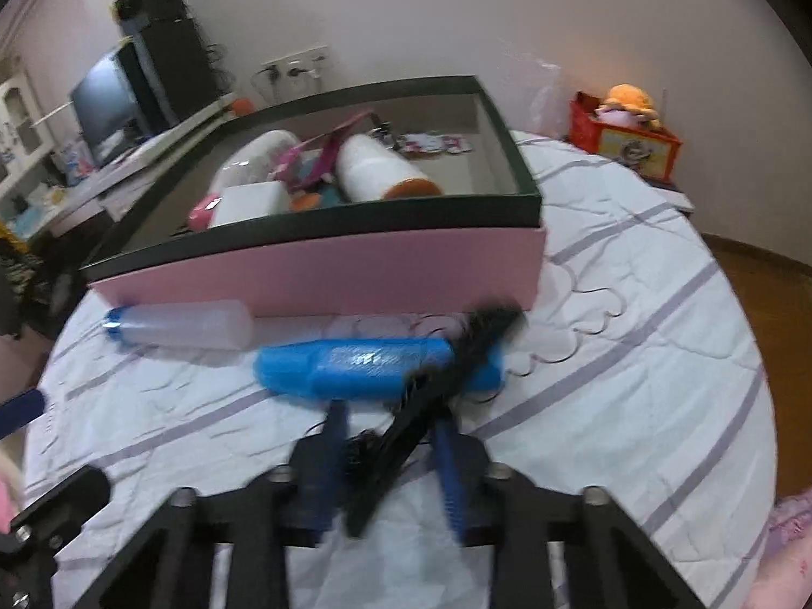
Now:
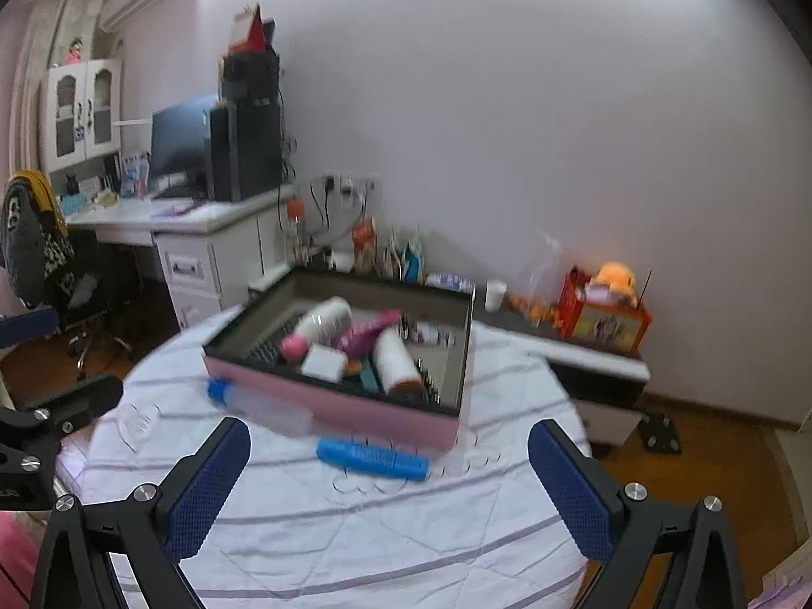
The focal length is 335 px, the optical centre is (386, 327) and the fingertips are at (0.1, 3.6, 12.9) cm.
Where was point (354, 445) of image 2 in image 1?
[330, 346]
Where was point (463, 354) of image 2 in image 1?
[498, 140]
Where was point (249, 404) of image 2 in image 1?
[157, 327]
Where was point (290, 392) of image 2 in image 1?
[205, 279]
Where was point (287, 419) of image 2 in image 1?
[211, 331]
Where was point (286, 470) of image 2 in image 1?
[215, 435]
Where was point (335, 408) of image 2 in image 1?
[282, 280]
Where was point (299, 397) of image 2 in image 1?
[220, 281]
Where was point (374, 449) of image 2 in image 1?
[373, 343]
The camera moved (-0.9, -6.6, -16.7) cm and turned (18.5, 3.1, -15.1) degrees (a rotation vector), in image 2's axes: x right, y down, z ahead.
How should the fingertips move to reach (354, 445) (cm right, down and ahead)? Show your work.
In image 1: (330, 346)
Lens distortion: small
Corrected for the turn = (330, 346) rotated by (-18.5, -3.1, 15.1) degrees = (289, 440)
Disparity in x = 289 - 354 = -65 px
Pixels from centre = 289 - 386 = -97 px
Depth = (focal length · move right - pixels from centre · move ahead) / disparity = (335 · (-0.9) - (-97) · (-16.7)) / (-65) = (-301.5 - 1619.9) / (-65) = -1921.4 / (-65) = 29.6 cm
Right of the camera ≈ -3.0 cm
Down from the camera ≈ 10.9 cm
Offset = (right, down, depth) - fingertips = (-3.0, 10.9, 29.6) - (0.1, 3.6, 12.9) = (-3.1, 7.3, 16.7) cm
Between the fingers? no
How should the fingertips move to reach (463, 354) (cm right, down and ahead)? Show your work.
In image 1: (498, 140)
Lens distortion: too large to triangulate
Depth by eye ≈ 37.2 cm
Right of the camera ≈ 8.7 cm
Down from the camera ≈ 3.1 cm
Offset = (right, down, depth) - fingertips = (8.7, 3.1, 37.2) - (0.1, 3.6, 12.9) = (8.6, -0.5, 24.3) cm
Between the fingers? no
